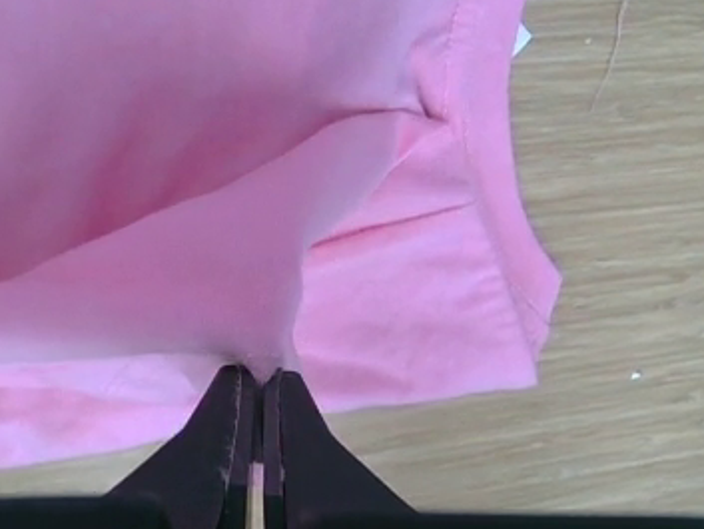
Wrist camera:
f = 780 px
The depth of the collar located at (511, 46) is 25 centimeters.
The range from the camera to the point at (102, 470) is 28 centimeters.
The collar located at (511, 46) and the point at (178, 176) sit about 11 centimeters from each other.
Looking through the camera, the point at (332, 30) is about 23 centimeters away.
